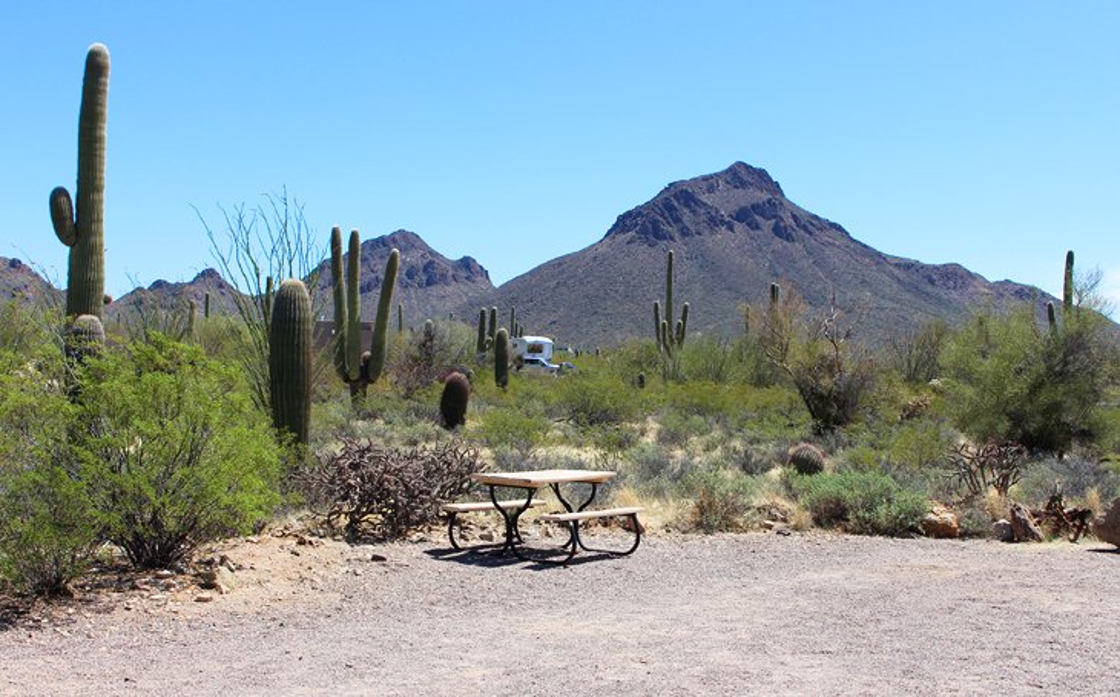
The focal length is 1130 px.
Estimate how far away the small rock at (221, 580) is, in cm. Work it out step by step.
Edge pixels: (198, 580), (238, 581)
True size ≈ 31.9 cm
Apparent size = √((238 - 198)² + (581 - 580)²) = 40 px
Depth = focal length · true size / apparent size = 1130 · 31.9 / 40 = 901.2 cm
